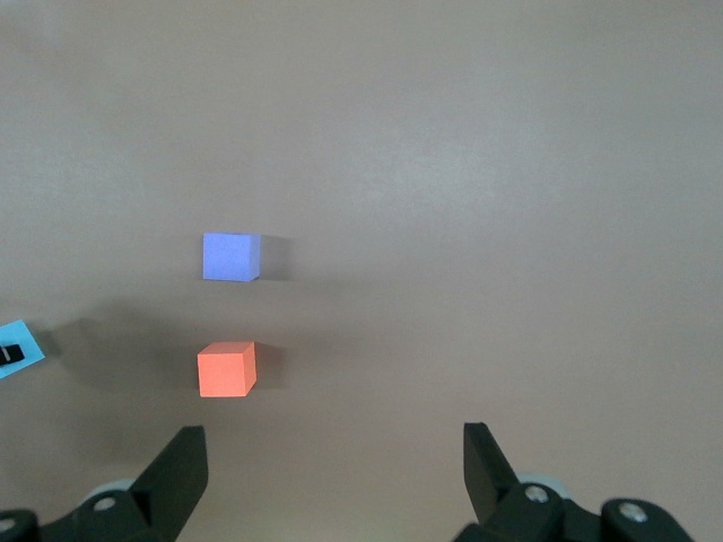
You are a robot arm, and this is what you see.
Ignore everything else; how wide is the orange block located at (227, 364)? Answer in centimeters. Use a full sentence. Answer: A gripper closing on the orange block located at (227, 364) needs an opening of about 7.3 cm.
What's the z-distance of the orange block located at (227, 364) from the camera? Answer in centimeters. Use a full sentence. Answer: The orange block located at (227, 364) appears at a camera distance of 58.1 cm.
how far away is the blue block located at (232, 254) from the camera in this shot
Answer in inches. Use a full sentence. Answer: Measured from the camera, the blue block located at (232, 254) is 21.8 in away.
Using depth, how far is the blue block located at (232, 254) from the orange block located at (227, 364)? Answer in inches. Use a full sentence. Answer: The vector from the blue block located at (232, 254) to the orange block located at (227, 364) has a length of 5.8 in.
